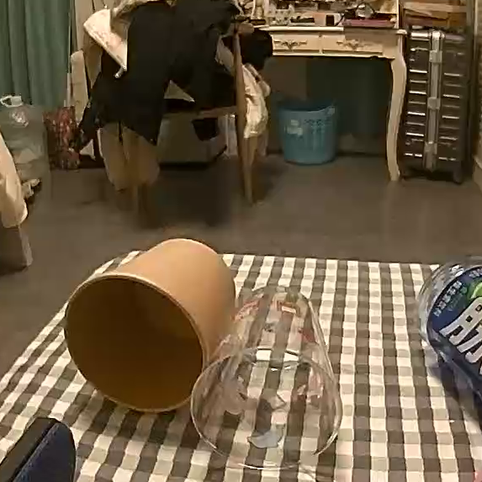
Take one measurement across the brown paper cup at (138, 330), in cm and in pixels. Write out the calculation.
True span ≈ 11.1 cm
Endpoints: (104, 393), (189, 240)
Apparent span = √((189 - 104)² + (393 - 240)²) = 175 px
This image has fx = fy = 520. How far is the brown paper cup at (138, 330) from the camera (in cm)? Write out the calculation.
Distance = focal length × true span / apparent span = 520 × 11.1 / 175 = 33.0 cm
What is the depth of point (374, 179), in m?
2.386
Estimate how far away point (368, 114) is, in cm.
255.8
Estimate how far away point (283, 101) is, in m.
2.617
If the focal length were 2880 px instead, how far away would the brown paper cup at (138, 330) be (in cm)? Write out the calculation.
Distance = focal length × true span / apparent span = 2880 × 11.1 / 175 = 182.7 cm
